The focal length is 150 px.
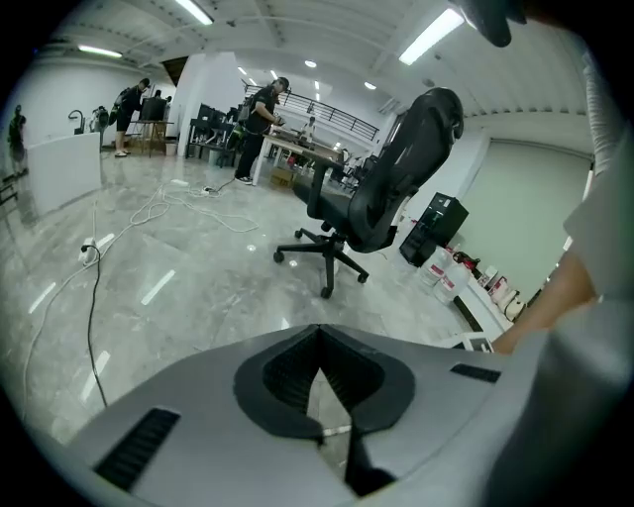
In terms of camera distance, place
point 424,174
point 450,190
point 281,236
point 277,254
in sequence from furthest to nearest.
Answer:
point 450,190 → point 281,236 → point 277,254 → point 424,174

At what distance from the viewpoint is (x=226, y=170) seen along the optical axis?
7.846 feet

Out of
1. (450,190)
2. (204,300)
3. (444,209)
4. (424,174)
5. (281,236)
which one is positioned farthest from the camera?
(450,190)

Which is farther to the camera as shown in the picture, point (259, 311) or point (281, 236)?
point (281, 236)

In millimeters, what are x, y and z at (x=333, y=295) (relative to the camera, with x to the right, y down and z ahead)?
(95, 257, 888)

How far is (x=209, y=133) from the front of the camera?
2.309 meters

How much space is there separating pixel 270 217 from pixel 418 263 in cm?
217.3

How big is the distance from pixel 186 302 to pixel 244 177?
7.402ft

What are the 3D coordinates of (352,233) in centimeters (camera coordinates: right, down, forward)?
(16.0, -9.4, 68.2)

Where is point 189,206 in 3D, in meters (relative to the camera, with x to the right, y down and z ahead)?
(-1.088, -0.401, 1.016)

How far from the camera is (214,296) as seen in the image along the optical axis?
564 millimetres

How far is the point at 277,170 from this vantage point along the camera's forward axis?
266.0 centimetres

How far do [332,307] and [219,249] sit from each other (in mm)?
745

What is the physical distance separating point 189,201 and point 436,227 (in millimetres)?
2868

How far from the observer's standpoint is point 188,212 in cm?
95.0

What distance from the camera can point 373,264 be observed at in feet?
4.912

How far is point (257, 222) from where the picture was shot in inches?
49.00

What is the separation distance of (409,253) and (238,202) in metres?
2.416

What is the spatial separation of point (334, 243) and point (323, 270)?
0.215m

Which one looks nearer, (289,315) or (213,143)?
(289,315)

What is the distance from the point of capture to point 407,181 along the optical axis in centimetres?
62.6

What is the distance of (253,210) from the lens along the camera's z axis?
1.413 meters

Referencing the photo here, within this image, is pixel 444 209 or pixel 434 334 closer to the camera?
pixel 434 334
